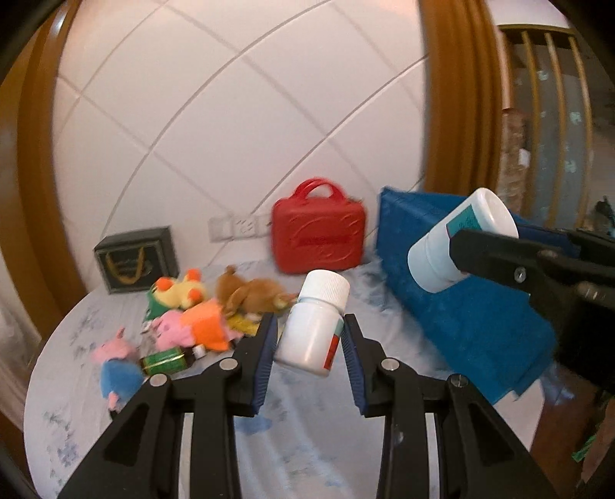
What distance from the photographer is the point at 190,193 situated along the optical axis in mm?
679

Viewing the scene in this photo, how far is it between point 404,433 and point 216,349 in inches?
19.34

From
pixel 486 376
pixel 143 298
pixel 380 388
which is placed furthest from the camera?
pixel 143 298

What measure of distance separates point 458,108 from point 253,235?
97.1cm

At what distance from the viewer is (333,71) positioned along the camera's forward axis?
61.5 centimetres

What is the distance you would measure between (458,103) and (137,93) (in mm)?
1174

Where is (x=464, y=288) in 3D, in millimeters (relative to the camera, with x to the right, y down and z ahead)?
(269, 49, 333)

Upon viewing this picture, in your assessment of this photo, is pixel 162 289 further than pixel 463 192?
No

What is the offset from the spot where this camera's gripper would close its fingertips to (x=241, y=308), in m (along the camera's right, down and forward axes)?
(-0.152, 0.081, 0.410)

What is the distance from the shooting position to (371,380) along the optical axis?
72mm

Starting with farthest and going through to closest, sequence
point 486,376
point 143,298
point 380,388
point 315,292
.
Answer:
point 143,298 > point 486,376 > point 315,292 > point 380,388

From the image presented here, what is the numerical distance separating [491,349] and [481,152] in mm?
917

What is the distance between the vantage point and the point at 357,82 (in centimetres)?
65.2

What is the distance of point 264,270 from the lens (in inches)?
31.14

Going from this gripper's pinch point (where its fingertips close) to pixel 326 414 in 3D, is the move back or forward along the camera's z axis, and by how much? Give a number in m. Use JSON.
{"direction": "forward", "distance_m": 0.223}

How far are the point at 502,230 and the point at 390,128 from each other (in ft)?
2.89

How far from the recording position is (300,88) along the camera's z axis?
0.62m

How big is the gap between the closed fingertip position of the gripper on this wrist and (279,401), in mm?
338

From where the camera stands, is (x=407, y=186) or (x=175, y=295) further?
(x=407, y=186)

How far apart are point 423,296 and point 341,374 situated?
9.24 inches

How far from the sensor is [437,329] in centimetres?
41.9

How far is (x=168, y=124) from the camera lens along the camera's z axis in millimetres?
554

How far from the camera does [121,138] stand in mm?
512

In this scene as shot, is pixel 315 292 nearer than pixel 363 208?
Yes

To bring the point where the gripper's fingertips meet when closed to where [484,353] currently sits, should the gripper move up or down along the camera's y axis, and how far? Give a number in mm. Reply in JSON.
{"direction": "down", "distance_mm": 123}

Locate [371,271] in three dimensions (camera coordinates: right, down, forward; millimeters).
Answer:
(209, 39, 730)

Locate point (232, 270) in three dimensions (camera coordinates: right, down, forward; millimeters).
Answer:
(-176, 27, 545)
